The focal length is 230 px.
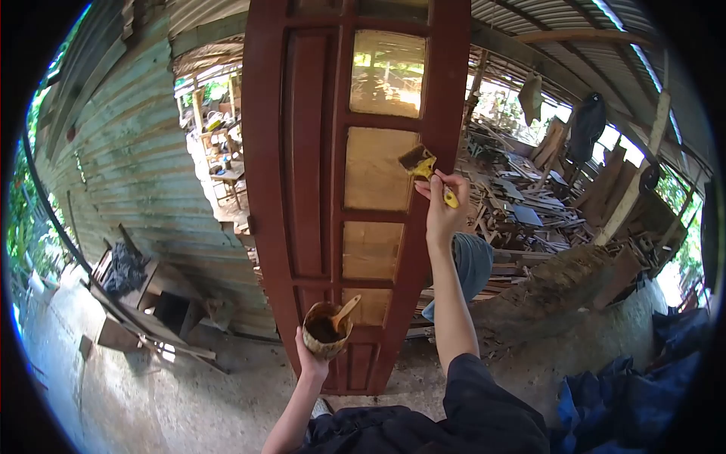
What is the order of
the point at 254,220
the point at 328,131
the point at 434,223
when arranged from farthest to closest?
the point at 254,220, the point at 328,131, the point at 434,223

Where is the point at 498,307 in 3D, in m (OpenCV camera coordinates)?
(0.839, 0.456, 1.231)

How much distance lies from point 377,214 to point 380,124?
0.791ft

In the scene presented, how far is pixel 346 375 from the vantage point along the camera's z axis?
1.103 metres

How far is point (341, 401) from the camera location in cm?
126.1

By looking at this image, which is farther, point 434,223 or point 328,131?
point 328,131

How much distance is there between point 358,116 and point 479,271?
2.901 feet

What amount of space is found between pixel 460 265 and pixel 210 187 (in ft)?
12.776

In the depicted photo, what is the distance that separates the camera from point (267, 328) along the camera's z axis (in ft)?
5.153

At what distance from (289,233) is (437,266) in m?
0.417

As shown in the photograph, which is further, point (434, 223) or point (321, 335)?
point (321, 335)

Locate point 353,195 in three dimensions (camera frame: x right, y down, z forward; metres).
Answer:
(-0.027, -0.105, 0.613)

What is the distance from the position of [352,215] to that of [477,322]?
1.199m

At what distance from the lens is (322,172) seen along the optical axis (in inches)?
21.96

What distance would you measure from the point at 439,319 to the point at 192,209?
1008 mm

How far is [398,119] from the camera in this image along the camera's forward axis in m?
0.495

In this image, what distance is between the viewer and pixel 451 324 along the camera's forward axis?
1.345 feet

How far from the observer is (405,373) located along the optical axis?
144.8 centimetres

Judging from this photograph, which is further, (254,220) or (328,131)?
(254,220)

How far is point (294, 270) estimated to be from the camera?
71.6 cm

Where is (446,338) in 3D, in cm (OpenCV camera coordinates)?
(16.7, 20.9, 41.5)

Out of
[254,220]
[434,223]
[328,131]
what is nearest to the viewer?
[434,223]

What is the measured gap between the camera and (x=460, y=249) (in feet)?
3.230
